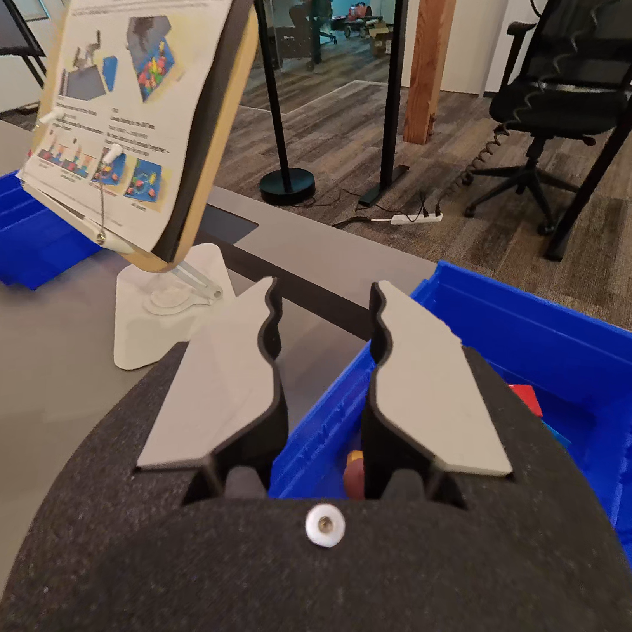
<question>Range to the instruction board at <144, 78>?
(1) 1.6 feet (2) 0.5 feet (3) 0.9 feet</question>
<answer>3</answer>
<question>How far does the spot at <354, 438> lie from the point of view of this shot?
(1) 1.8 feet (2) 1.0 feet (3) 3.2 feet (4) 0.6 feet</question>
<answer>2</answer>
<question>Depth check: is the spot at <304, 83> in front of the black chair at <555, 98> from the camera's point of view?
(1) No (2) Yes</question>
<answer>1</answer>
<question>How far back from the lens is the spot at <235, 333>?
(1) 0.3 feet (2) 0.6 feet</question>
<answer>1</answer>
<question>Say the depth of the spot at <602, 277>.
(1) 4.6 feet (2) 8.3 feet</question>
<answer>1</answer>
